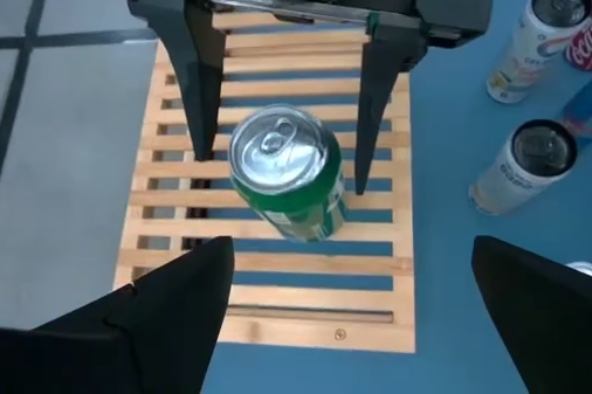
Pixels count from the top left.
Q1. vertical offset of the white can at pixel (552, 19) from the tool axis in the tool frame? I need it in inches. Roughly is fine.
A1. 3 inches up

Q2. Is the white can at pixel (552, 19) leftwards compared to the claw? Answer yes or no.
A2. No

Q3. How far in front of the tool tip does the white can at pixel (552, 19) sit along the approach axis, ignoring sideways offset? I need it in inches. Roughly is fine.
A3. ~12 inches

